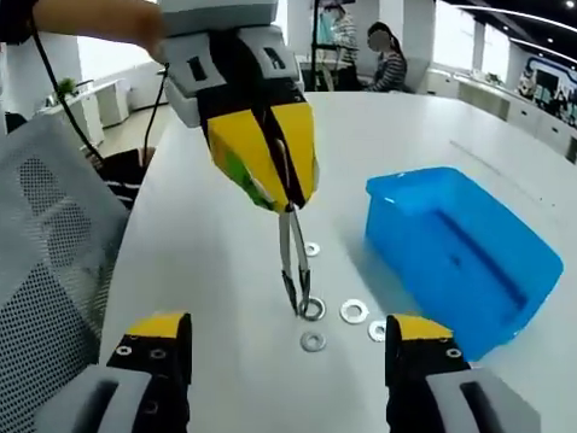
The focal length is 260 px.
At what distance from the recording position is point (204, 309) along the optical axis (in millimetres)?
171

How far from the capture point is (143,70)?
3.42m

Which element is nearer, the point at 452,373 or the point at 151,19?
the point at 452,373

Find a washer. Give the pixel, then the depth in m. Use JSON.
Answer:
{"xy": [314, 309], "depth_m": 0.173}

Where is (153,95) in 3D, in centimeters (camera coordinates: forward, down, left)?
(374.8, -213.2, 243.2)

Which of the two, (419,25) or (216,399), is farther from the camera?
(419,25)

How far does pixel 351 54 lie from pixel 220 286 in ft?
8.31

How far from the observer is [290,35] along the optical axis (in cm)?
363.7

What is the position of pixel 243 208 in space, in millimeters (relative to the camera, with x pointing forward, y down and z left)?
(268, -9, 48)

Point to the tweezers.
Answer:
(293,252)

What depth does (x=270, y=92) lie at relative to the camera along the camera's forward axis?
11.6 centimetres

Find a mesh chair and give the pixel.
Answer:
(11, 270)

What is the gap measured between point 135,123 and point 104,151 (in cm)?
99.9

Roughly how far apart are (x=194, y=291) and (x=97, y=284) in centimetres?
12.1

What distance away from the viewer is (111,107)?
3055 mm

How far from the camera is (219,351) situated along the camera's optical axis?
0.14 metres

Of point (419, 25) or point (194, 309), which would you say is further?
point (419, 25)

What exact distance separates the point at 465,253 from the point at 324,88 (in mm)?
2405

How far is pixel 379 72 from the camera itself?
1.92m

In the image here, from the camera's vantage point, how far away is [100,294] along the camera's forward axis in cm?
19.4
